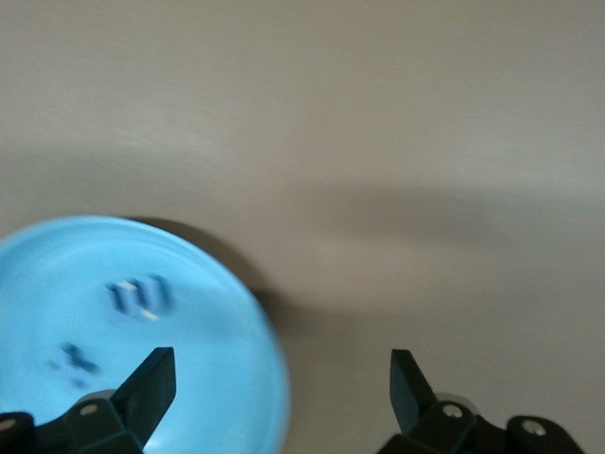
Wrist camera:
### Does the gap between the lens and the point at x=418, y=379 exceed 2 in?
Yes

### How far from the camera would you say the point at x=259, y=406 is, in inches? Use a full sentence.
The distance from the camera to the point at x=259, y=406 is 8.8 in.

### Where along the depth axis is the point at x=435, y=111, counting from the camera, in inches? Tell me briefly.
The scene depth at the point at x=435, y=111 is 8.1 in.

